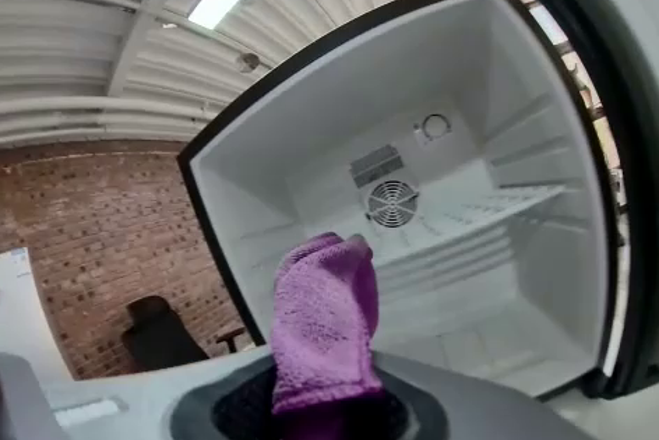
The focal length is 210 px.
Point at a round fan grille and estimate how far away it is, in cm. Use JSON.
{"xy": [391, 207], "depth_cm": 32.1}
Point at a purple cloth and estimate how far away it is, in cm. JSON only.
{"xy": [321, 366], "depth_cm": 7.3}
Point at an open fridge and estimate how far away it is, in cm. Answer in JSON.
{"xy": [321, 190], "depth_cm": 38.2}
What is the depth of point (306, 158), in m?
0.350
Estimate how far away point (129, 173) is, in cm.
134.0
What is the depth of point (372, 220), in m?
0.345
